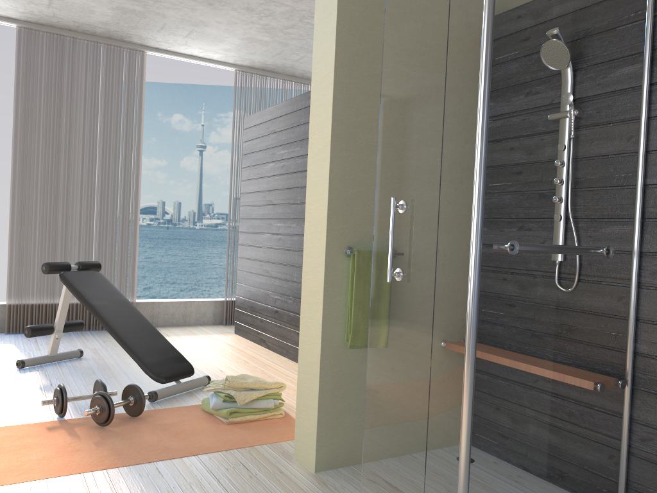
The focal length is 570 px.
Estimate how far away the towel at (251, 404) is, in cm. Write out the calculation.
Edge pixels: (208, 396), (278, 404)
Actual span ≈ 39.8 cm
Span in the image = √((278 − 208)² + (404 − 396)²) = 70 px
Depth = focal length × actual span / span in the image = 570 × 39.8 / 70 = 324.1 cm
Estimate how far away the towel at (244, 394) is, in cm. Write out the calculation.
Edge pixels: (205, 387), (283, 391)
Actual span ≈ 44.3 cm
Span in the image = √((283 − 205)² + (391 − 387)²) = 78 px
Depth = focal length × actual span / span in the image = 570 × 44.3 / 78 = 323.7 cm
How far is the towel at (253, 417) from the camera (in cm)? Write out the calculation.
Edge pixels: (221, 420), (284, 412)
Actual span ≈ 36.0 cm
Span in the image = √((284 − 221)² + (420 − 412)²) = 64 px
Depth = focal length × actual span / span in the image = 570 × 36.0 / 64 = 320.6 cm
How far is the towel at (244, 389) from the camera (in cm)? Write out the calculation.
Edge pixels: (203, 390), (285, 385)
Actual span ≈ 46.3 cm
Span in the image = √((285 − 203)² + (390 − 385)²) = 82 px
Depth = focal length × actual span / span in the image = 570 × 46.3 / 82 = 321.8 cm
